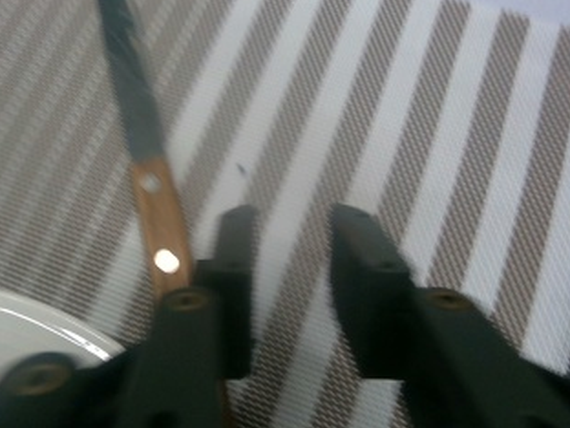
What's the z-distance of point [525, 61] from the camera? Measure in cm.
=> 15.7 centimeters
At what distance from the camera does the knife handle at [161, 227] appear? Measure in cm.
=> 12.8 centimeters
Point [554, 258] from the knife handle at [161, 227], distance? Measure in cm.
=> 13.1 centimeters
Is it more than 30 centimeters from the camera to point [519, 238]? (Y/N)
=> N
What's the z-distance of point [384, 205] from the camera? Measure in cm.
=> 14.1 centimeters
